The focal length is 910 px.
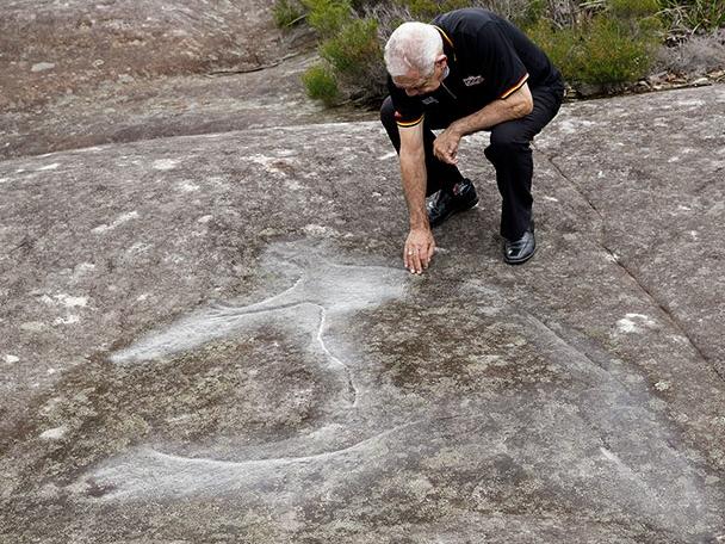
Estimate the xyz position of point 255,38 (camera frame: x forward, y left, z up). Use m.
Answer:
(9.07, 1.06, 2.32)

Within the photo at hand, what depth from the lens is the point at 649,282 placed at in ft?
11.8

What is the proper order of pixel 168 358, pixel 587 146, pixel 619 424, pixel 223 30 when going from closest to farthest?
pixel 619 424 → pixel 168 358 → pixel 587 146 → pixel 223 30

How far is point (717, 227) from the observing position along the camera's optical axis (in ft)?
12.6

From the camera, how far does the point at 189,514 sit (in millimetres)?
2559

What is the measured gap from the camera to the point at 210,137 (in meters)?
5.27

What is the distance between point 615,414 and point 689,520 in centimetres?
48

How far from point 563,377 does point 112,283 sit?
74.1 inches

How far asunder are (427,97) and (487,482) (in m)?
1.80

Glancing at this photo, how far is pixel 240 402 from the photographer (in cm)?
304

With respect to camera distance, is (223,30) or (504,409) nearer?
(504,409)

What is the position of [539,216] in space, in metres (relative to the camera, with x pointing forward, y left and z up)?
(4.12, -0.80, 0.25)

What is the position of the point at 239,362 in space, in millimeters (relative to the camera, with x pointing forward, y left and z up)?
(3252, 441, -321)

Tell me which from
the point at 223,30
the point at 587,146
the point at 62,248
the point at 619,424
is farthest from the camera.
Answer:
the point at 223,30

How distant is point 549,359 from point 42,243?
2257 mm

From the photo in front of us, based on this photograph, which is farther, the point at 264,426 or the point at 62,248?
the point at 62,248

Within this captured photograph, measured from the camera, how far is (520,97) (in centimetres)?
369

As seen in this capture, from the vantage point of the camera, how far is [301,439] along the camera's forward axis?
2.84m

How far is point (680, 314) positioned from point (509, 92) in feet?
3.59

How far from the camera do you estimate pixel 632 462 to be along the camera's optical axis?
2645 mm

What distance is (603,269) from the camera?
12.2 feet

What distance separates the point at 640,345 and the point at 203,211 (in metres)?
2.03

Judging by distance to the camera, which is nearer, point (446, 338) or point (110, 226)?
point (446, 338)
